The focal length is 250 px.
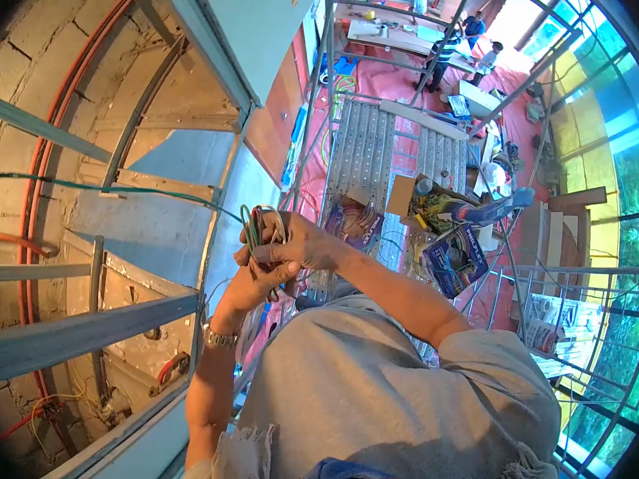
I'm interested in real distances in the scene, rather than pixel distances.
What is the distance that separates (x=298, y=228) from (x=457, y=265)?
3.301ft

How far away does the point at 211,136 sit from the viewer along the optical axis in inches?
61.84

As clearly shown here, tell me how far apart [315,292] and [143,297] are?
1.071 metres

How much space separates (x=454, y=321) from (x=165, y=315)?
0.522 meters

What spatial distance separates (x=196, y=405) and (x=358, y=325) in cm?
30.8

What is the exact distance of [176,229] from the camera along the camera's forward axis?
1432 mm

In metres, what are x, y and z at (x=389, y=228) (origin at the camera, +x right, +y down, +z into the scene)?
(0.833, -0.136, 2.840)

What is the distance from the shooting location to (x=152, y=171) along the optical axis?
127.2cm

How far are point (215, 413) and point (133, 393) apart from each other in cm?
57.8

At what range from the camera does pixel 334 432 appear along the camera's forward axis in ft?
0.611

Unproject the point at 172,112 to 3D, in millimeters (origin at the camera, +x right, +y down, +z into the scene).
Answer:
(-475, -412, 610)

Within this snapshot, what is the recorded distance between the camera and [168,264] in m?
1.469

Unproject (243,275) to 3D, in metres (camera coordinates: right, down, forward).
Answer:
(-0.109, 0.053, 0.340)

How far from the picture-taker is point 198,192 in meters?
0.580

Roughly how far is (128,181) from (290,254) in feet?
2.200

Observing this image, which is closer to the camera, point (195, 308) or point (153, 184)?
point (195, 308)

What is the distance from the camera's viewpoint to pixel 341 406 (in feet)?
0.709

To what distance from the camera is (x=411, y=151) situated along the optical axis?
408.0 cm

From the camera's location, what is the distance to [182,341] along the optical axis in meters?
0.559
